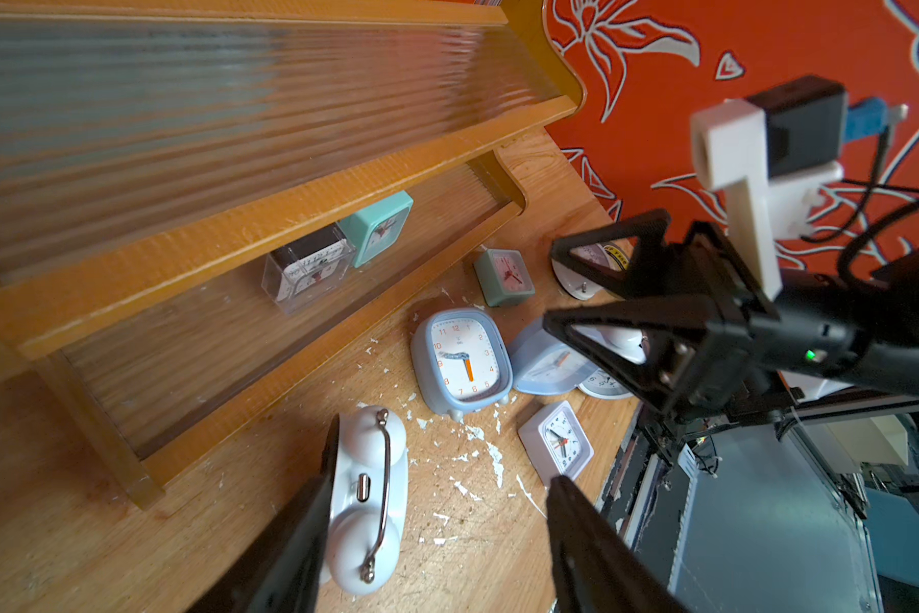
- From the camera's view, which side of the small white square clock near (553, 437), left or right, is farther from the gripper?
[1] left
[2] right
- [2] right
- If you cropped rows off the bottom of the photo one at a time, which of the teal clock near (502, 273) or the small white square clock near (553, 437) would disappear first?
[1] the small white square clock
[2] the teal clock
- [1] the small white square clock
